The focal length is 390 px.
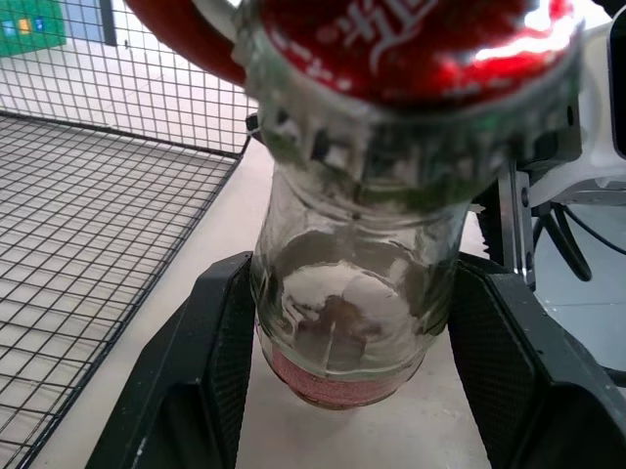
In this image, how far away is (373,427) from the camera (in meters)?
0.156

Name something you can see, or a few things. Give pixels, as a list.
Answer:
- glass bottle (352, 294)

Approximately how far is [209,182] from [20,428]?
21.3 centimetres

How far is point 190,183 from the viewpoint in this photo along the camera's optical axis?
12.30 inches

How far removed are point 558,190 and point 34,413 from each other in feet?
0.672

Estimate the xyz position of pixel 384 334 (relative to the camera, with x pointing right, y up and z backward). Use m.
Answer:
(0.014, -0.020, -0.078)

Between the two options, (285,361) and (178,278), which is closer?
(285,361)

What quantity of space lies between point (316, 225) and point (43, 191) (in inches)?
11.08

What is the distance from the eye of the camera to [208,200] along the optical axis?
291 mm

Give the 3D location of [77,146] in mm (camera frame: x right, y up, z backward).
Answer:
(-207, 80, -339)

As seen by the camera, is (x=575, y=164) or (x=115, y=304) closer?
(x=575, y=164)

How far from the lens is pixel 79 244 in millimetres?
230

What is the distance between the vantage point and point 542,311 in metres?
0.067

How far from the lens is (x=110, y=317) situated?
18.9 centimetres

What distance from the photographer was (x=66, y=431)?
14.1 cm

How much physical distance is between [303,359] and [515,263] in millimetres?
70

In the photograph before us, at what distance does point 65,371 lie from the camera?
6.35 inches

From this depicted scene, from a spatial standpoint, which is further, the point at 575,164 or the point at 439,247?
the point at 575,164
